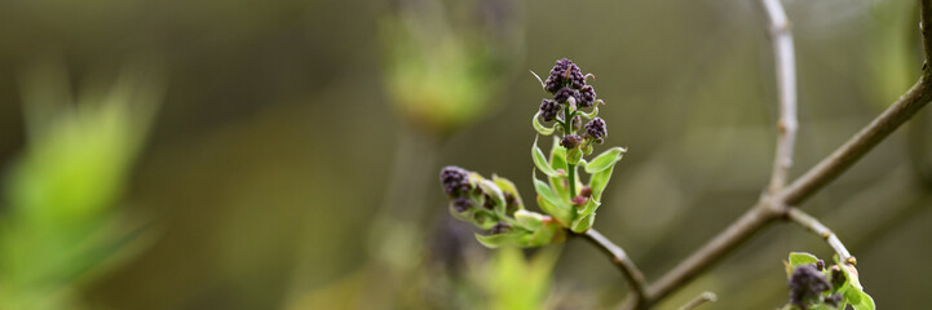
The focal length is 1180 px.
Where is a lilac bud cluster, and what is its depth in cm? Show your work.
Position in the image: (566, 88)
Edges: (544, 120), (579, 70)
Apparent size = sqrt((579 - 544)**2 + (120 - 70)**2) = 61 px
True size ~ 1.2 cm
Distance = focal length * true size / apparent size = 1180 * 1.2 / 61 = 23.2 cm
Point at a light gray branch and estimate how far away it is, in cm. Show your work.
Position in the image: (821, 233)
Edges: (790, 208), (856, 262)
Apparent size = sqrt((856 - 790)**2 + (262 - 208)**2) = 85 px
True size ~ 2.0 cm
Distance = focal length * true size / apparent size = 1180 * 2.0 / 85 = 27.8 cm
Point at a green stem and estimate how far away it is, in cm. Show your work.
Position in the image: (568, 151)
Edges: (568, 105), (571, 199)
Apparent size = sqrt((571 - 568)**2 + (199 - 105)**2) = 94 px
True size ~ 2.0 cm
Distance = focal length * true size / apparent size = 1180 * 2.0 / 94 = 25.1 cm
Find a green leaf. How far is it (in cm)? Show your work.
Position in the image: (559, 164)
Edges: (555, 137), (561, 198)
Apparent size = sqrt((561 - 555)**2 + (198 - 137)**2) = 61 px
True size ~ 1.3 cm
Distance = focal length * true size / apparent size = 1180 * 1.3 / 61 = 25.1 cm
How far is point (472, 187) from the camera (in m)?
0.254
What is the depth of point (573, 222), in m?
0.255
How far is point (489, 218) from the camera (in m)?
0.259
